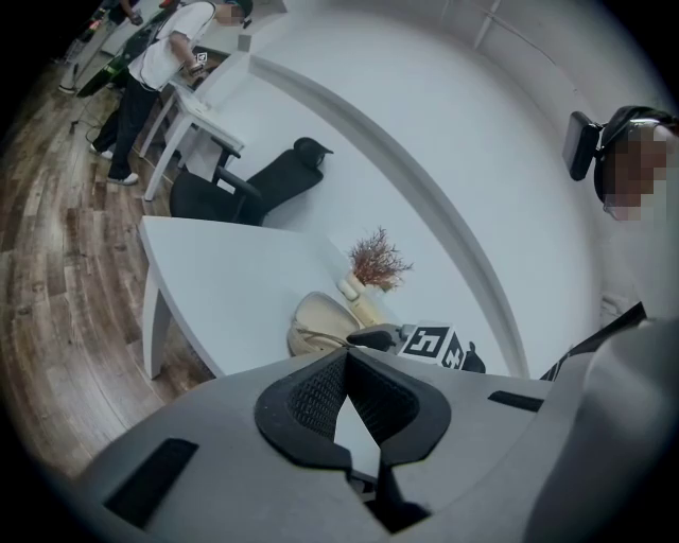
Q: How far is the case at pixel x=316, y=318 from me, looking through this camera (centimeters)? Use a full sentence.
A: Measured from the camera, the case at pixel x=316, y=318 is 28.9 centimeters away.
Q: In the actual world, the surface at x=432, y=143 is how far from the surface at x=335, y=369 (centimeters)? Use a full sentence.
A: The segment joining the surface at x=432, y=143 and the surface at x=335, y=369 has a length of 119.1 centimeters.
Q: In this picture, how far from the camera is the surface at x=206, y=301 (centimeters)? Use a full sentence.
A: The z-distance from the camera to the surface at x=206, y=301 is 16.6 centimeters.
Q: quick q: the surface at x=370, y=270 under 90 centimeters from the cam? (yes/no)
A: Yes
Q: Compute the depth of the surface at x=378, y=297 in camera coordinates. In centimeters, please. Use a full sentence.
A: From where the picture was taken, the surface at x=378, y=297 is about 105.0 centimeters away.
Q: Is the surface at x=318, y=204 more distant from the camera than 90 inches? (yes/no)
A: No
